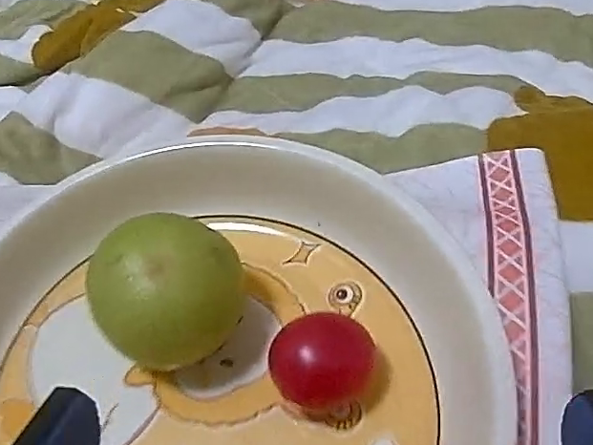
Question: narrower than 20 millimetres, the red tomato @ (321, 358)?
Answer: no

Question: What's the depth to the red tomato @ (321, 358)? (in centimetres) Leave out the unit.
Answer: 16.9

